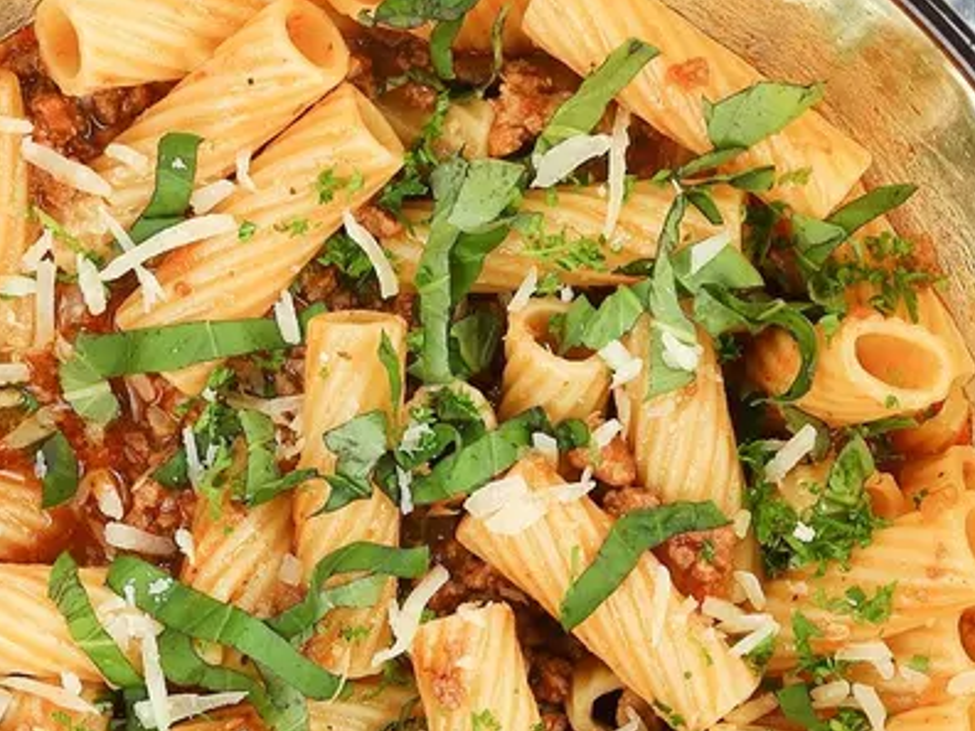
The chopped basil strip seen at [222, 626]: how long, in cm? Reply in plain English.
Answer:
It measures roughly 4.0 centimeters.
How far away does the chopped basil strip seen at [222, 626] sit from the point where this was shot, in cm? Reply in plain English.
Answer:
The depth is 45.7 centimeters.
